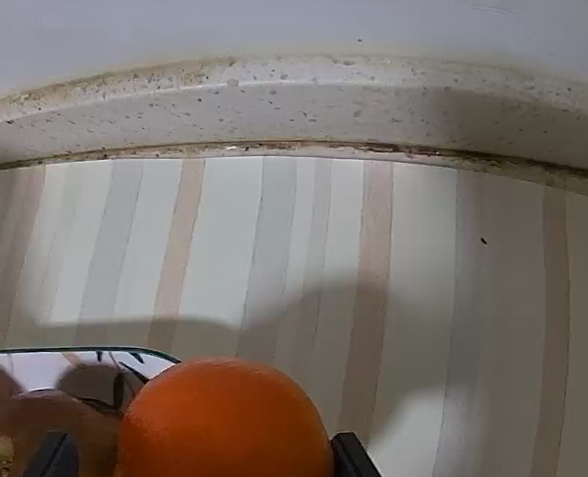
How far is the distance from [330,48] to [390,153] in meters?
0.056

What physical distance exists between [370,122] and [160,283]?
0.114 meters

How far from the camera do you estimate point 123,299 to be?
19.7 cm

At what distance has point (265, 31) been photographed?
0.163 m

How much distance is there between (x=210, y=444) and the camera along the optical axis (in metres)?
0.087

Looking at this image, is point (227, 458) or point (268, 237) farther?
point (268, 237)

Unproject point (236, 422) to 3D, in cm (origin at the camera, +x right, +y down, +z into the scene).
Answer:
(-1.1, 3.8, 9.1)

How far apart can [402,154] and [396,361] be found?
0.294ft

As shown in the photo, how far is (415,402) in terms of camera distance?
166 millimetres

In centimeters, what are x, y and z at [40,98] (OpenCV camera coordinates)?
(-11.7, -7.3, 19.4)

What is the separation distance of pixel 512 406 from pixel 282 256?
0.113 meters

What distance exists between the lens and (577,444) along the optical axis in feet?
0.493

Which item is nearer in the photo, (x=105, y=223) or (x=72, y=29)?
(x=72, y=29)

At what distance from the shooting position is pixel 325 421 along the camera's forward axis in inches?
6.59

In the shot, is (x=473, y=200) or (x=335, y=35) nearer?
(x=335, y=35)

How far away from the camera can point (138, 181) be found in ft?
0.715

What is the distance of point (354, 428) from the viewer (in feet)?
0.543

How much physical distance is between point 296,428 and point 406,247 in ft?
0.364

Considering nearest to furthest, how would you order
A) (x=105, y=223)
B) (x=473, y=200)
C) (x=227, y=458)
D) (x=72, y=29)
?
(x=227, y=458) < (x=72, y=29) < (x=473, y=200) < (x=105, y=223)

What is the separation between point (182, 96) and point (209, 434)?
143 millimetres

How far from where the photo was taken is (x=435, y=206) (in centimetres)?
19.3

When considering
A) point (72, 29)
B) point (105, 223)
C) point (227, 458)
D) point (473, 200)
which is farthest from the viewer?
point (105, 223)

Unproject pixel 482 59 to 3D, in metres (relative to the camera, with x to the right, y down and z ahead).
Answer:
(0.074, -0.070, 0.160)
